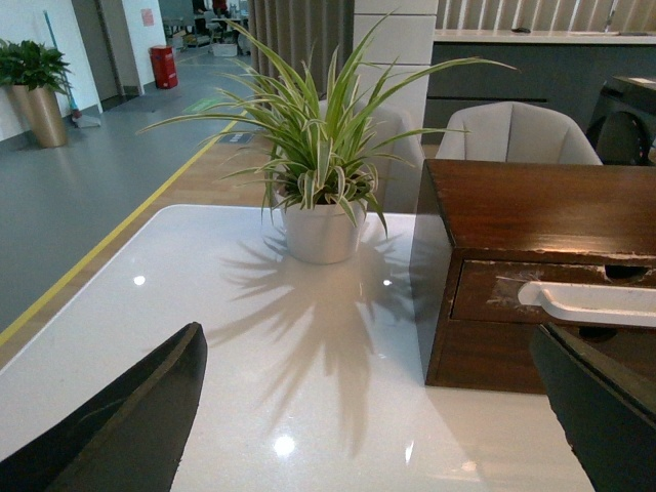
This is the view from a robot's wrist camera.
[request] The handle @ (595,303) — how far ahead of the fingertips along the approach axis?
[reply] 24.4 cm from the fingertips.
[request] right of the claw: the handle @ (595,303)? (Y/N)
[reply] Y
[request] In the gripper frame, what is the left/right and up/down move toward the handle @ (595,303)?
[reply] It's 25.7 cm right and 17.6 cm down.
